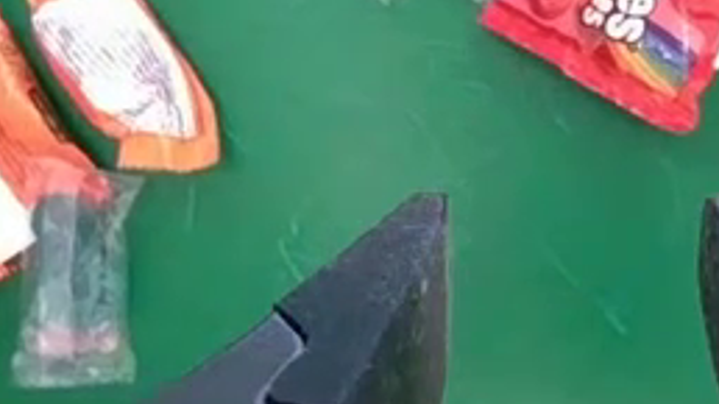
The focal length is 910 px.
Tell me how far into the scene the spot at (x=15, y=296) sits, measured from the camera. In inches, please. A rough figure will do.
13in
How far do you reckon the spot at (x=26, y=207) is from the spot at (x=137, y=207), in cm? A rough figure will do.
3cm
